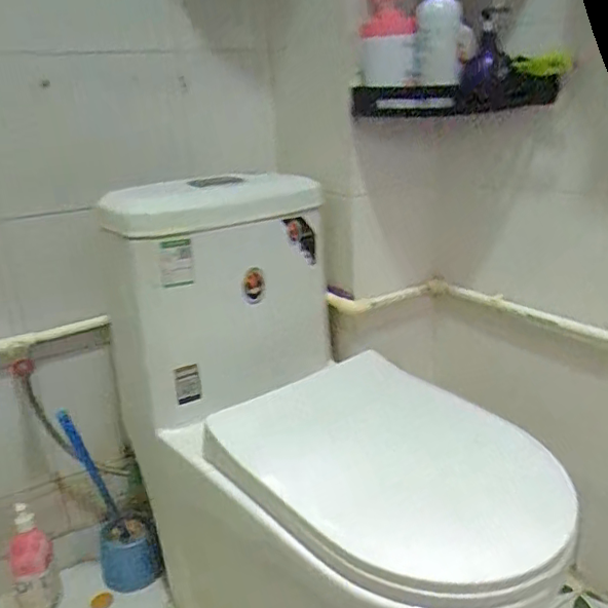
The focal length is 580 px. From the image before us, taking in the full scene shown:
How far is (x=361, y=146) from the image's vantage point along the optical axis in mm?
878

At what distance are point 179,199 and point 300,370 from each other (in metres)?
0.423

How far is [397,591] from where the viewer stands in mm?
582

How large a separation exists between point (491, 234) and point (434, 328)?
19.4cm

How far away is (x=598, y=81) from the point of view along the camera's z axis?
830mm

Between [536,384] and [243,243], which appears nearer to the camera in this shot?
[243,243]

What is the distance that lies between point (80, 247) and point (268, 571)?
65.8 cm

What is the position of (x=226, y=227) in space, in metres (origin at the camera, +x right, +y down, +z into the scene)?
(-0.113, -0.111, 0.837)

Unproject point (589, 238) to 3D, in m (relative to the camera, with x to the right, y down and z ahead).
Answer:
(0.490, -0.112, 0.989)

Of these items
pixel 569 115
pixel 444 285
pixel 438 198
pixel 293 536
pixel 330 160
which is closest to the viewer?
pixel 293 536

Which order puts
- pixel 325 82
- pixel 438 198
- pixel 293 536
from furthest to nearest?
pixel 325 82, pixel 438 198, pixel 293 536

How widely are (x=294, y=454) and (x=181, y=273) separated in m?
0.347

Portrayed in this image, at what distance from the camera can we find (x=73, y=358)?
104.6 centimetres

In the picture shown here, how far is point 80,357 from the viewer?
1045mm

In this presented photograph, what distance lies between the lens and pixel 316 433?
0.941 meters

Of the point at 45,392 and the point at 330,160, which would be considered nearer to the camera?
the point at 45,392

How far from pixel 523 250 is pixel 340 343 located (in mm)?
366

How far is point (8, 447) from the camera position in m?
1.057

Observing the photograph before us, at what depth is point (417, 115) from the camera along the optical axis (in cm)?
82.7

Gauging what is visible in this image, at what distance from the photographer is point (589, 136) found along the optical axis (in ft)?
2.921

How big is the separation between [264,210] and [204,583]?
0.698m

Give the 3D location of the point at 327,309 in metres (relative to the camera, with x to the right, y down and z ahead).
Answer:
(0.042, 0.010, 1.033)

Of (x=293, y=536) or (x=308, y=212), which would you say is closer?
(x=293, y=536)
